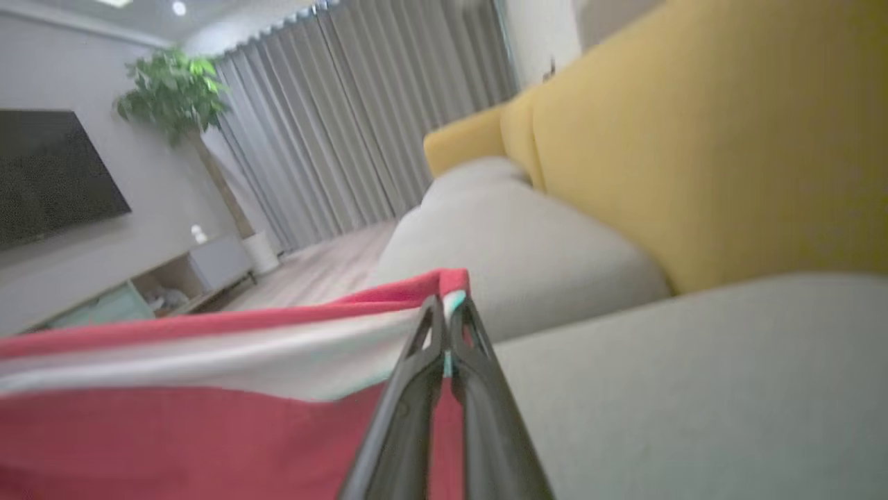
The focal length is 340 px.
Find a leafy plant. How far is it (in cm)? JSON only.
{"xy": [174, 99], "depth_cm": 257.9}
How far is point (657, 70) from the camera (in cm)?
45.8
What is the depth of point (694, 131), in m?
0.42
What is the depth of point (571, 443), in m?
0.24
